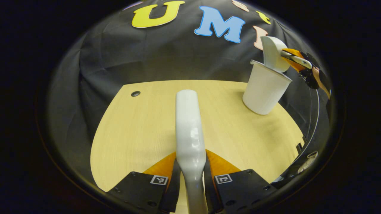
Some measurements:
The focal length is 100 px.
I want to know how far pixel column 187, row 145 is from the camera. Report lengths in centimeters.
10.3 cm

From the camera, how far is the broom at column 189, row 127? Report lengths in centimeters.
11.6 cm

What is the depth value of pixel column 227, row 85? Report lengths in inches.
20.0 in

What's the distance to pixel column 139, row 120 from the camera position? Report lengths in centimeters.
26.9 cm

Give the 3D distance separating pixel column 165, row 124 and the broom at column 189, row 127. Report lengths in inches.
6.6 in

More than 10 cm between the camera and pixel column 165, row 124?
yes

